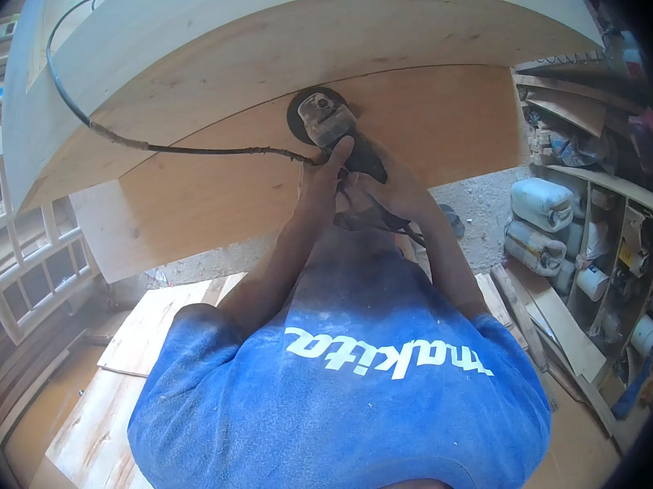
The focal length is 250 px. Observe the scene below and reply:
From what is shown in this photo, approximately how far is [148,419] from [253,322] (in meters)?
0.225

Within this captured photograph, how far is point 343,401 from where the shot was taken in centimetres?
17.0

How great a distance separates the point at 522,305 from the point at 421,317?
5.252 ft

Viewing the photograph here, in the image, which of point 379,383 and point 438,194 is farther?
point 438,194

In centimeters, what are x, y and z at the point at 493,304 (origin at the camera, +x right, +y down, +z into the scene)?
(111.4, 39.7, 135.8)

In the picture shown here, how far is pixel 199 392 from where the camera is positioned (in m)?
0.173

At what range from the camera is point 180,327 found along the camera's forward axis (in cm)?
26.1

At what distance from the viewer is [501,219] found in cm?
137.8

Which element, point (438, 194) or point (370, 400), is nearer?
point (370, 400)

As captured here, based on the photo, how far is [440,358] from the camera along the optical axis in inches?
8.51

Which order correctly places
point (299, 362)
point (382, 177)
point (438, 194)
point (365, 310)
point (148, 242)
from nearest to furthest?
point (299, 362)
point (365, 310)
point (382, 177)
point (148, 242)
point (438, 194)

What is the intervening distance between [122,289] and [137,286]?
23.1 centimetres

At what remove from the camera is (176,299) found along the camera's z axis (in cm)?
137.9

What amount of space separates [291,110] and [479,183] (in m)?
1.368

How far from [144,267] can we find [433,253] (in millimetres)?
679

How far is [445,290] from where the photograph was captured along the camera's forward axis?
1.174 ft

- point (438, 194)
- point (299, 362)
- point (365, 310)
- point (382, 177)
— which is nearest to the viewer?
point (299, 362)

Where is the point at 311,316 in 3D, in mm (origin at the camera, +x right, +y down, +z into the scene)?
(-16, 78, 265)

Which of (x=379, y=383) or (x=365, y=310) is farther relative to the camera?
(x=365, y=310)

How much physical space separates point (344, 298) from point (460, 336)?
0.518 ft

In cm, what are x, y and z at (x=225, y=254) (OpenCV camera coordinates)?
(-61.3, 6.4, 144.0)

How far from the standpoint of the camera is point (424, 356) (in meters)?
0.217

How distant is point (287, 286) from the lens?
36.9cm
